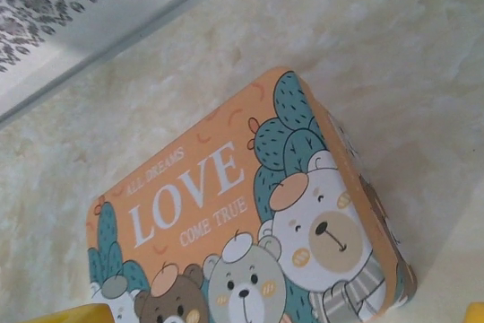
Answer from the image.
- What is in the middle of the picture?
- An orange box with cartoon bears
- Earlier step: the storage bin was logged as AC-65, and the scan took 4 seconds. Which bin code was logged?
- The logged bin code was AC-65.
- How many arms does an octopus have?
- An octopus has eight arms.
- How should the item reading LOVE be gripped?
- Gently, across its narrower sides
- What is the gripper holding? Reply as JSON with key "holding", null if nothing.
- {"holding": null}
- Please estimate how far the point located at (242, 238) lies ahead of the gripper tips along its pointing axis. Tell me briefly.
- I'd say 7.2 cm.
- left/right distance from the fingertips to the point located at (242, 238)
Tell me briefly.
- Approximately 2.1 cm to the left.
